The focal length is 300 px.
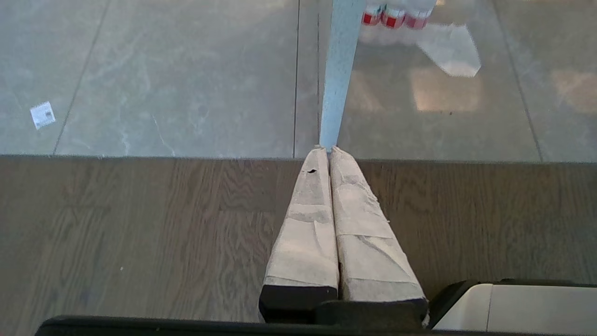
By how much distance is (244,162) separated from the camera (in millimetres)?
763

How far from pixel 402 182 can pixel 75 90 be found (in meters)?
0.925

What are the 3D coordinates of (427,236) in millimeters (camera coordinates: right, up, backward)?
(299, -146, -694)

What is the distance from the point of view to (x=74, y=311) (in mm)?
648

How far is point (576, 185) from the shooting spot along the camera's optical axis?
72.7cm

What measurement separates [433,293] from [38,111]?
3.627ft

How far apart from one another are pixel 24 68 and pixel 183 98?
1.629 feet

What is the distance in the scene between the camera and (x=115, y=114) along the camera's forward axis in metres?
0.819

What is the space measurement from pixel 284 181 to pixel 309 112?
0.679 ft

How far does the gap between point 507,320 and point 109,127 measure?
3.067ft

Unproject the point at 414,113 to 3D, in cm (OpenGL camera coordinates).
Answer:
(31.3, 16.1, -80.8)

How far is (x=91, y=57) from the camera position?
0.893 m

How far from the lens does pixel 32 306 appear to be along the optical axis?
0.660 m

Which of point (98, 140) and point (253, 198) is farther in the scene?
point (98, 140)

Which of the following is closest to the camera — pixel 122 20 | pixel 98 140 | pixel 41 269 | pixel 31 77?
pixel 41 269

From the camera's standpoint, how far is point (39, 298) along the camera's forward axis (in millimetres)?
664

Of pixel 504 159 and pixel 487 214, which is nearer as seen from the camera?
pixel 487 214

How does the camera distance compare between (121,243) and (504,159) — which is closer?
(121,243)

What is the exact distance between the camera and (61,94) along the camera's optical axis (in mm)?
847

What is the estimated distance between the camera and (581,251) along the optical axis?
676mm

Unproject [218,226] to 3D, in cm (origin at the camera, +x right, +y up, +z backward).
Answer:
(-18.5, -12.2, -70.4)

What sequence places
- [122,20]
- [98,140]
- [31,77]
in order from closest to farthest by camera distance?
[98,140]
[31,77]
[122,20]

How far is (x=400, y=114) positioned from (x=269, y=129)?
35.3cm
